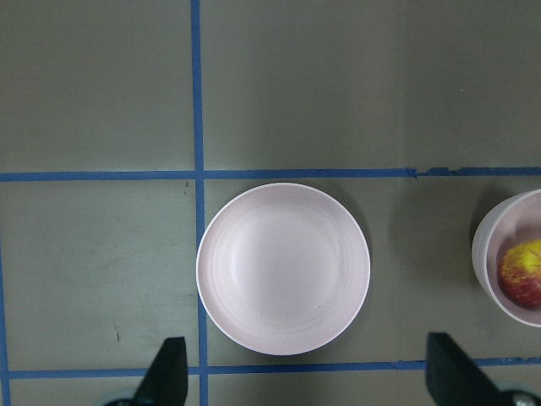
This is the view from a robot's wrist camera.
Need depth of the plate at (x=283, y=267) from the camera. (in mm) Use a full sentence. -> In this image, the depth of the plate at (x=283, y=267) is roughly 472 millimeters.
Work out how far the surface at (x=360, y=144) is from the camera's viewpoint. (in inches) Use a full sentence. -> The z-distance from the camera to the surface at (x=360, y=144) is 18.4 inches.
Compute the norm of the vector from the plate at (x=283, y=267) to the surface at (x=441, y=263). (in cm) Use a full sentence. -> As the crow flies, the plate at (x=283, y=267) to the surface at (x=441, y=263) is 19.5 centimeters.
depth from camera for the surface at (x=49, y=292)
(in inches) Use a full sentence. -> In this image, the depth of the surface at (x=49, y=292) is roughly 18.5 inches.
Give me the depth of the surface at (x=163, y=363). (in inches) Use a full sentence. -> The estimated depth of the surface at (x=163, y=363) from the camera is 5.0 inches.
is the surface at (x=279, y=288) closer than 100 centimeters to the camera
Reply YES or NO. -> YES
